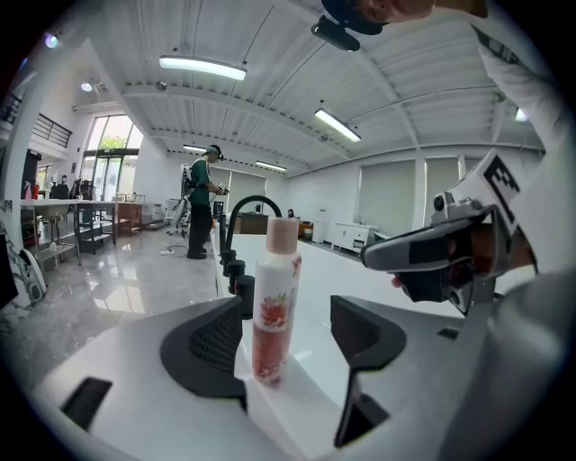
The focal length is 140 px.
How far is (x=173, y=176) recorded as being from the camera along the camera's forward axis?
159.80 inches

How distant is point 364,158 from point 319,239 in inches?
120.49

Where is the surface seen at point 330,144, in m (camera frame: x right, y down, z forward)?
(1.165, -2.351, 3.262)

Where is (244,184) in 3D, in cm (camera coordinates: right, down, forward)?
(-185.2, -196.8, 545.0)

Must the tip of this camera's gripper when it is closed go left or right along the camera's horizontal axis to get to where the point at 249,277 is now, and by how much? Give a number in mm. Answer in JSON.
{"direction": "left", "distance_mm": 94}

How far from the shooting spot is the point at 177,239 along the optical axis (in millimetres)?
2808

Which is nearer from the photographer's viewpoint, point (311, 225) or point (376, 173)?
point (376, 173)

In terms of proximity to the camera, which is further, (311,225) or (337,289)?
(311,225)

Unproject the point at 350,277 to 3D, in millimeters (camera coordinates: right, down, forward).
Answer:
(332, 252, 664)

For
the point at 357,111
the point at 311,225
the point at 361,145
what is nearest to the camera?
the point at 357,111

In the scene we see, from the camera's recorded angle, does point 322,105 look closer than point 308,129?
Yes

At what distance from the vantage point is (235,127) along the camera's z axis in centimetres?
304.6

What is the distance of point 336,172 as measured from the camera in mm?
4502

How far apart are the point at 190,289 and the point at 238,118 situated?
366.8 centimetres

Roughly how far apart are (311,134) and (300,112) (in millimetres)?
657

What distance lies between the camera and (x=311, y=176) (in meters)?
5.450

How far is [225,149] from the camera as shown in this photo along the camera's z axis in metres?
4.406

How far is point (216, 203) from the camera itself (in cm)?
509.3

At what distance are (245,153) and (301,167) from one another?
2.289 meters

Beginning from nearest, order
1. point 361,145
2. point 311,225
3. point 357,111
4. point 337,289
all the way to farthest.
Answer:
point 337,289 → point 357,111 → point 361,145 → point 311,225

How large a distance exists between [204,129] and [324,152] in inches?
148.31

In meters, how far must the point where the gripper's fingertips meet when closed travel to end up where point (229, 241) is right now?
0.480

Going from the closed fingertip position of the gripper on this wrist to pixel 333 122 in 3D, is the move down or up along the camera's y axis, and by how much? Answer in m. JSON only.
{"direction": "up", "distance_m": 2.086}

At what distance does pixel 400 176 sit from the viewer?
287.7cm

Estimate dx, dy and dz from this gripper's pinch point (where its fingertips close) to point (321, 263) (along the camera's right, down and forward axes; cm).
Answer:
(21.3, 16.3, 75.3)

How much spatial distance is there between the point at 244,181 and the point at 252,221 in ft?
12.792

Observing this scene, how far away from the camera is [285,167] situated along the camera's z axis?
5.134 m
